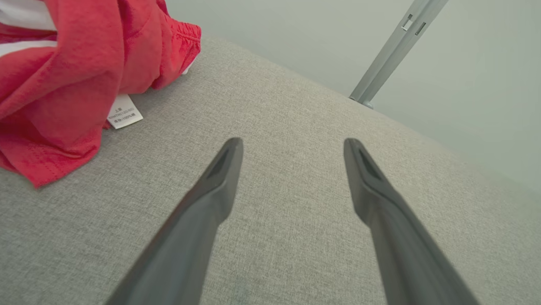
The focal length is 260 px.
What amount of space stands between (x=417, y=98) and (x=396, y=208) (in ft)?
2.42

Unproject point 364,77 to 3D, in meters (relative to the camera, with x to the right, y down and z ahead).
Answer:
(0.254, -0.202, 0.661)

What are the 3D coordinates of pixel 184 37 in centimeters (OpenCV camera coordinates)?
(-8.1, -10.9, 24.0)

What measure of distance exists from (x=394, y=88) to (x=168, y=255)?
74.2 cm

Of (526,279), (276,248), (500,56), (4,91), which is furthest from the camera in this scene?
(500,56)

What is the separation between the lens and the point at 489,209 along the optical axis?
1.062 ft

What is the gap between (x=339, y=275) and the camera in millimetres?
196

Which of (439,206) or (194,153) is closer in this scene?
(194,153)

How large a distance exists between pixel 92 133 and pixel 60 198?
45 mm

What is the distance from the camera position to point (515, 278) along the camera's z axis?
0.26 m

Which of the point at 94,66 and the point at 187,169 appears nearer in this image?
the point at 94,66

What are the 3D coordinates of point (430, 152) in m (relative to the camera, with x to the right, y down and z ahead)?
(0.246, 0.001, 0.376)

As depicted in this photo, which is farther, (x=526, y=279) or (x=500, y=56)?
(x=500, y=56)

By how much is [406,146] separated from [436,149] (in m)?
0.08

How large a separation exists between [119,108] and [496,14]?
2.463 ft

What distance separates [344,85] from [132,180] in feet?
2.05

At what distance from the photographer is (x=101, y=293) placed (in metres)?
0.14

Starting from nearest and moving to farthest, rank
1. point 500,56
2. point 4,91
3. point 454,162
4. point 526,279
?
point 4,91
point 526,279
point 454,162
point 500,56

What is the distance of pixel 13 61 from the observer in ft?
0.40

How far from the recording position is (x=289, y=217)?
211 millimetres

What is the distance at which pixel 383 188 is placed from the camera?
8.1 cm

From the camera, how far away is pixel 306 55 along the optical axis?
0.65 m

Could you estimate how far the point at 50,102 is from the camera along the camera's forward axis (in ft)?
0.47
